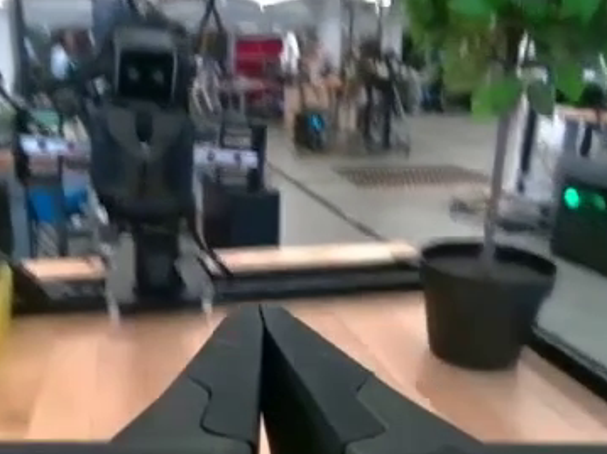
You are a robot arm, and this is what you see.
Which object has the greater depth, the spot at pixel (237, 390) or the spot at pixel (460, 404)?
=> spot at pixel (460, 404)
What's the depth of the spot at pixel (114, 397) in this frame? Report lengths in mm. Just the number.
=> 452
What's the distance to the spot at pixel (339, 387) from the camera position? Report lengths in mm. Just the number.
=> 72
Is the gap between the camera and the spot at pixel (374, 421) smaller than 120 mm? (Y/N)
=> Y
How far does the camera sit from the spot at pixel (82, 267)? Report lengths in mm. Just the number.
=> 710
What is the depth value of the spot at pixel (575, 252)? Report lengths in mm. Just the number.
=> 3349
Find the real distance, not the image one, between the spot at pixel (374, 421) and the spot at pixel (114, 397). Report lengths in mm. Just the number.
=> 442
